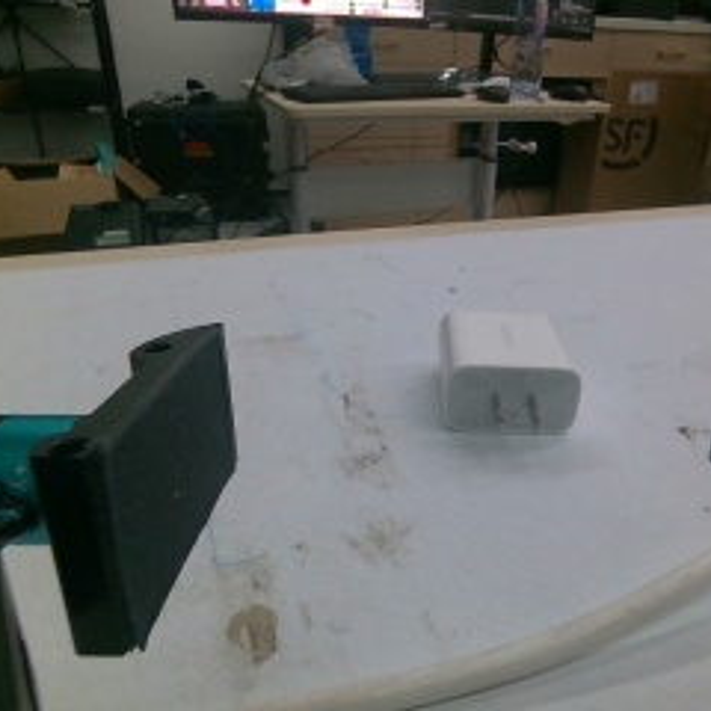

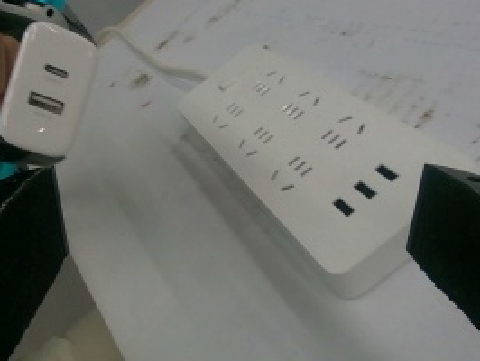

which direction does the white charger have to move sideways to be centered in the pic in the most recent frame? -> Right
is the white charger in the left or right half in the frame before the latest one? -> Right
